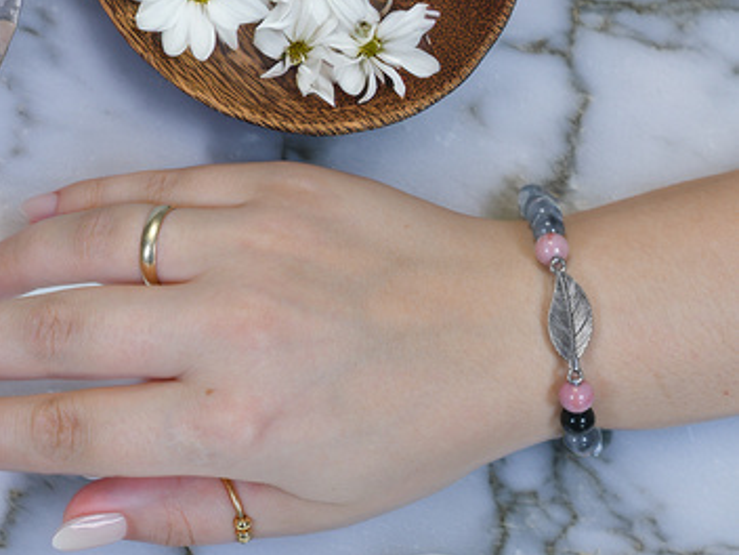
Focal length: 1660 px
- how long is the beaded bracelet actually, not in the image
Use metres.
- 0.07 metres
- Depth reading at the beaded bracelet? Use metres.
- 0.45 metres
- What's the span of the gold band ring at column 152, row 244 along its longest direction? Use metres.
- 0.02 metres
